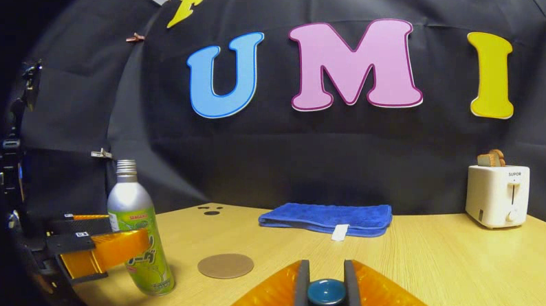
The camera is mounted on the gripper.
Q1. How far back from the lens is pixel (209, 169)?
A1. Maybe 83 centimeters.

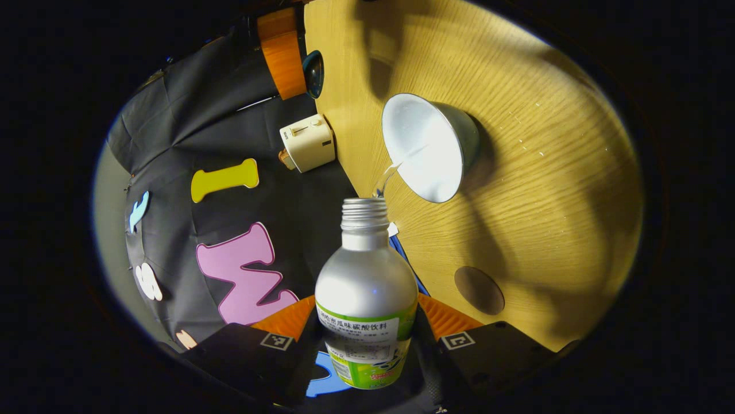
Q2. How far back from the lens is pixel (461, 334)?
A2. Maybe 6 centimeters.

